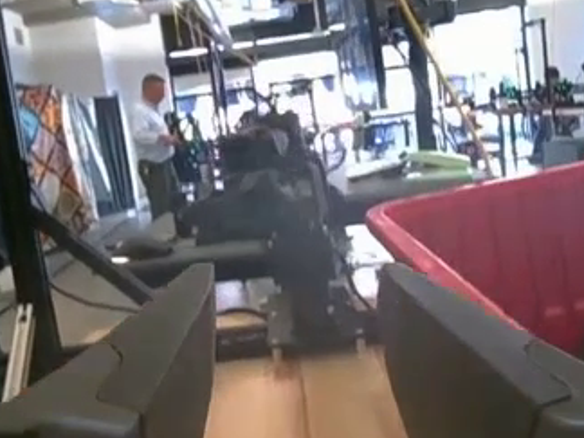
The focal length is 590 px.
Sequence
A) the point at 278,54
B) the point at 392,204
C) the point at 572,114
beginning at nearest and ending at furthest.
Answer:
the point at 392,204, the point at 572,114, the point at 278,54

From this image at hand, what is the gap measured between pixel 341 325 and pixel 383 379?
113mm

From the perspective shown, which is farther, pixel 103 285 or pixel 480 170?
pixel 480 170

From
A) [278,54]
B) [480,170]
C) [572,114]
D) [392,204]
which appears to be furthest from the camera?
[278,54]

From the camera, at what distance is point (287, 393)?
0.67 metres

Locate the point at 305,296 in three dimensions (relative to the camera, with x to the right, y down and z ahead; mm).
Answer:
(16, 100, 778)

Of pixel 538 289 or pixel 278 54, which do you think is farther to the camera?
pixel 278 54

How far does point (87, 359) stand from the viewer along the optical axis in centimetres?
6.8

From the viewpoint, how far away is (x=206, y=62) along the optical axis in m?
6.07

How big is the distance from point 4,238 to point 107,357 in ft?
2.48

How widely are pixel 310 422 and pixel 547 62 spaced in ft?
19.13

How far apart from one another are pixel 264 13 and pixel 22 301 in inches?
228.90

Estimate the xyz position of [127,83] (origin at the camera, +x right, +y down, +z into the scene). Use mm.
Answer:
(-1784, -1458, 6140)

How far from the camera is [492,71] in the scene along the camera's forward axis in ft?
19.44

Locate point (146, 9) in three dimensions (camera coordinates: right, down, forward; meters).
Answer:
(-1.573, -2.262, 6.117)

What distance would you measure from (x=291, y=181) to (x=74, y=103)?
6200 mm

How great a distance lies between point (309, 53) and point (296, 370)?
17.990 feet

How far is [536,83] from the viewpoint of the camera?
571.2 cm

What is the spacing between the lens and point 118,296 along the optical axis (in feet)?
2.87

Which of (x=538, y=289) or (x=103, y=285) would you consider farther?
(x=103, y=285)

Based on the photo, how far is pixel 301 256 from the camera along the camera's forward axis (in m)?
0.76

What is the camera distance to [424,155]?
45.03 inches

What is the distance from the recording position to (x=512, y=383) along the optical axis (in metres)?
0.07
